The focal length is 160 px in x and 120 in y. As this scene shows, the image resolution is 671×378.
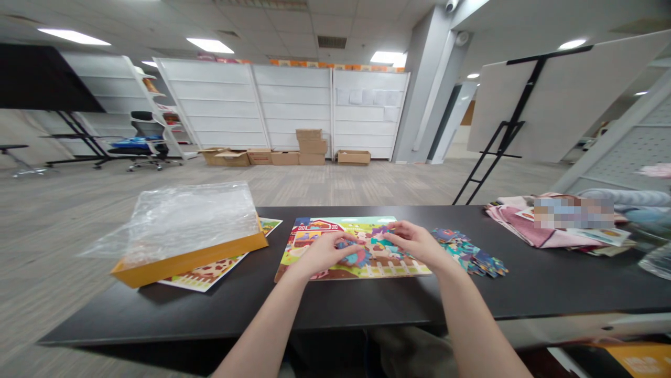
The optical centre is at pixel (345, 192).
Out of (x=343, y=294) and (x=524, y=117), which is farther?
(x=524, y=117)

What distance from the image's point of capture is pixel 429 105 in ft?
8.071

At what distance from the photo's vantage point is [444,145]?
9.731 ft

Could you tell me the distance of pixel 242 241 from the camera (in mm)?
361

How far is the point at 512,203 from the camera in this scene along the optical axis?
1.830 ft

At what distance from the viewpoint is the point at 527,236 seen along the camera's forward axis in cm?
45.0

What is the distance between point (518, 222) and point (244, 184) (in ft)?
2.646

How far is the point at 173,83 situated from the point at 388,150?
10.605 ft

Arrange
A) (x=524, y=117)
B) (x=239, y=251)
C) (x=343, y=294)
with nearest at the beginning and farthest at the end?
1. (x=343, y=294)
2. (x=239, y=251)
3. (x=524, y=117)

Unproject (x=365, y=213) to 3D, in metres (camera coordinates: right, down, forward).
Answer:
(0.202, 0.287, 1.644)

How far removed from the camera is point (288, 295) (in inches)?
8.87

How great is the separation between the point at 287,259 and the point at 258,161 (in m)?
2.970

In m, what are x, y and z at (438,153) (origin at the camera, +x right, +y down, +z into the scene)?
(1.726, -0.926, 3.020)

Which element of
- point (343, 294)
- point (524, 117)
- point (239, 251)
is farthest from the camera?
point (524, 117)

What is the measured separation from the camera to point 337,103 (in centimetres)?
246.6

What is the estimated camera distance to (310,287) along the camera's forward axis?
30.4 centimetres

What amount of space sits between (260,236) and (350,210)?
1.317 m

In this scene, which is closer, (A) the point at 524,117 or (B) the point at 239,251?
(B) the point at 239,251

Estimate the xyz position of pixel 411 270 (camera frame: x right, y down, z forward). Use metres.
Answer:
(0.136, 0.214, 0.336)

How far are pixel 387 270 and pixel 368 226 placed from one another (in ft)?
0.525

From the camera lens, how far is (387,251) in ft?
1.243

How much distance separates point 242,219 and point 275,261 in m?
0.154
